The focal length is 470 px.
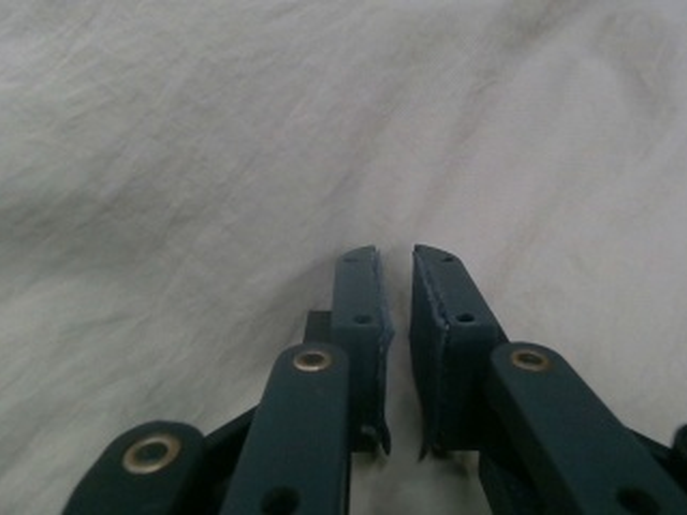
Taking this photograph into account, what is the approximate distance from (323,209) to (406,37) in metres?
0.078

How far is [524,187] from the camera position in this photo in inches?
5.32

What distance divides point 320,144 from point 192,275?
51 millimetres

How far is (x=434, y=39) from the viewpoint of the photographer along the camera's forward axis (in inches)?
6.20

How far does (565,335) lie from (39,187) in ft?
0.409

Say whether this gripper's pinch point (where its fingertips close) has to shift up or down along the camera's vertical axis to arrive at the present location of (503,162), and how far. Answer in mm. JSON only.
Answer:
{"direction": "up", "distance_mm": 36}

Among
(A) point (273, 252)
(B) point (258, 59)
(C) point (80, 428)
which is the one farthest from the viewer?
(B) point (258, 59)

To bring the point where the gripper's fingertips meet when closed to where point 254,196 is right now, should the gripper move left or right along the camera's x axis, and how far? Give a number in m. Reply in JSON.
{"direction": "left", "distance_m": 0.033}

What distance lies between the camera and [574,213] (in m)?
0.135

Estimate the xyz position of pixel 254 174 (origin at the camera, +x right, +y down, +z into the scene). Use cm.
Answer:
(-2.2, -2.1, 11.8)

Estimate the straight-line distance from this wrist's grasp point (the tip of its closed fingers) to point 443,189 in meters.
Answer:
0.034

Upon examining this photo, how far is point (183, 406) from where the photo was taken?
0.091 meters

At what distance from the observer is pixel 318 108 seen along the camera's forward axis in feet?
0.438

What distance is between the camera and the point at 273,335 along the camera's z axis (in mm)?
99

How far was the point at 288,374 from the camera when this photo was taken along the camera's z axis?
68 mm

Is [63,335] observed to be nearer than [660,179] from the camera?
Yes

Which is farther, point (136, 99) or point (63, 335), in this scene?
point (136, 99)

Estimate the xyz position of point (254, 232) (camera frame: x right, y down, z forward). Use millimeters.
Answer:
(-21, -6, 109)

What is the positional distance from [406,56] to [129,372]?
12.3cm

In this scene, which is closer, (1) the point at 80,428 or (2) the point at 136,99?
(1) the point at 80,428

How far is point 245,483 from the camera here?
0.050m

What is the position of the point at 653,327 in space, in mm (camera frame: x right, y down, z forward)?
(80, 18, 118)

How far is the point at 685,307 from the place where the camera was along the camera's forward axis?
124 millimetres

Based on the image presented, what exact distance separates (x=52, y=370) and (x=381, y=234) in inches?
2.96

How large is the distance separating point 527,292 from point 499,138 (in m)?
0.052

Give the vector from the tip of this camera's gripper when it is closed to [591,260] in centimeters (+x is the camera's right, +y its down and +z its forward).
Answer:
(5.7, -0.7, 1.3)

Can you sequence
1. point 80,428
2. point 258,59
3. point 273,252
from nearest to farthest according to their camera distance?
point 80,428 < point 273,252 < point 258,59
